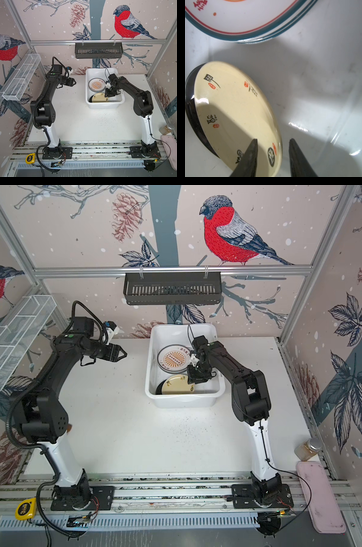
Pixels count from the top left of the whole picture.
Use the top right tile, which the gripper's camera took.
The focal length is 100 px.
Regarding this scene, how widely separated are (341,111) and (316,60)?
0.061m

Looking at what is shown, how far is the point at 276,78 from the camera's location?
12.6 cm

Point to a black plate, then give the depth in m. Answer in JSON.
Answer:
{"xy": [190, 98], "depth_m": 0.159}

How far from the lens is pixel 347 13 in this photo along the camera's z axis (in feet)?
0.284

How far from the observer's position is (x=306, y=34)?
0.331 feet

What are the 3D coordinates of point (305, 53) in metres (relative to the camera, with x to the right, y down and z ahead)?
(0.034, -0.035, 0.107)

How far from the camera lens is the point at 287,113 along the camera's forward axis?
5.32 inches

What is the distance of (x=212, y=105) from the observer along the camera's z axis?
0.153m

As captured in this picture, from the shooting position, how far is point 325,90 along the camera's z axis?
4.36 inches

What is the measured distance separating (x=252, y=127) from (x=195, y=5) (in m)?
0.144

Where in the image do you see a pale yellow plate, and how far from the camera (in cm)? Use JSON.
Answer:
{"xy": [236, 110], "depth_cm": 14.1}

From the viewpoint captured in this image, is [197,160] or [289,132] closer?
[289,132]

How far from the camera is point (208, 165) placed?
16.4 cm

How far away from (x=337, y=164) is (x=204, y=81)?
0.667 feet

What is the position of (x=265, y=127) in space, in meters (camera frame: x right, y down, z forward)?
(-0.009, 0.041, 0.112)

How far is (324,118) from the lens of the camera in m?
0.120

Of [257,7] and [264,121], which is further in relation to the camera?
[264,121]

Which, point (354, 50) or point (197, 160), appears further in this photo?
point (197, 160)

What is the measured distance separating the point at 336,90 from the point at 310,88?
26mm
